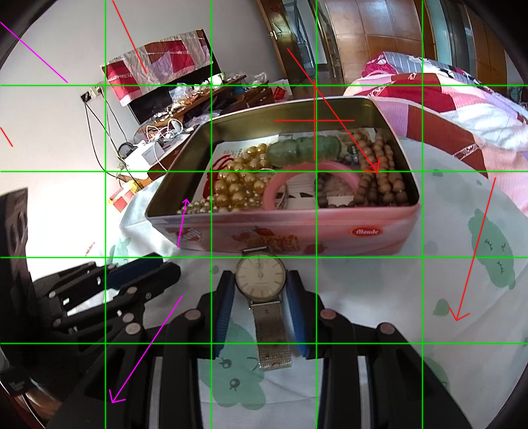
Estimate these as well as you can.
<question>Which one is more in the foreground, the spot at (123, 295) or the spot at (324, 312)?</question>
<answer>spot at (324, 312)</answer>
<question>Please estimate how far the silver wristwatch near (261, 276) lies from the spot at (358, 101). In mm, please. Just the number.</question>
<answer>190</answer>
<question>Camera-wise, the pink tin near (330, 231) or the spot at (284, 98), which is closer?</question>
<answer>pink tin near (330, 231)</answer>
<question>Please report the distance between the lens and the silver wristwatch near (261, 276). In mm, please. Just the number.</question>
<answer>121</answer>
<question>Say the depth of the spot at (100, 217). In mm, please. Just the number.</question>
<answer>1076</answer>
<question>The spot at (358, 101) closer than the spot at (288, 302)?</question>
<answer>Nope</answer>
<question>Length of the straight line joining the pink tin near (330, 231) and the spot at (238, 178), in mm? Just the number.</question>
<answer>96</answer>
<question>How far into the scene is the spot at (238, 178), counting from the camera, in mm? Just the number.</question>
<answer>171</answer>
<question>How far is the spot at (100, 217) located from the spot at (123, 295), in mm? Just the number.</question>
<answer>1391</answer>
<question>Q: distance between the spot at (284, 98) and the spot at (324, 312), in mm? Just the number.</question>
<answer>2560</answer>
